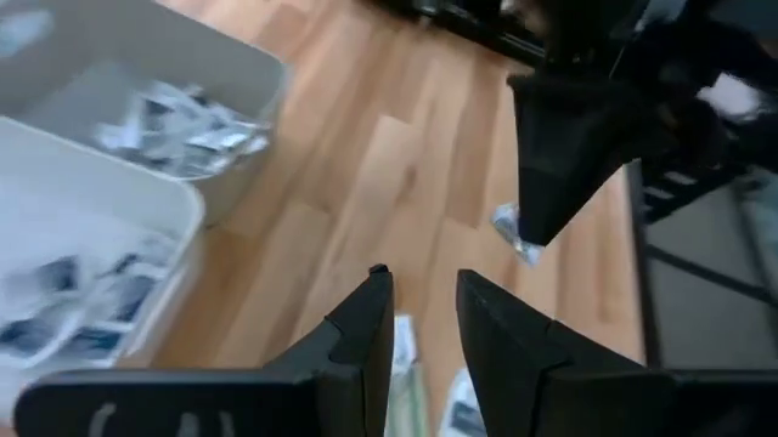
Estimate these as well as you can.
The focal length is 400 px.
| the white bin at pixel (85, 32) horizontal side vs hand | left |
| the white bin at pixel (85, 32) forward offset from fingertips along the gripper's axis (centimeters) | 27.2 |
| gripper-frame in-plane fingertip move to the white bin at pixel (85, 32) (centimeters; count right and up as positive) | -27.3, 9.5 |
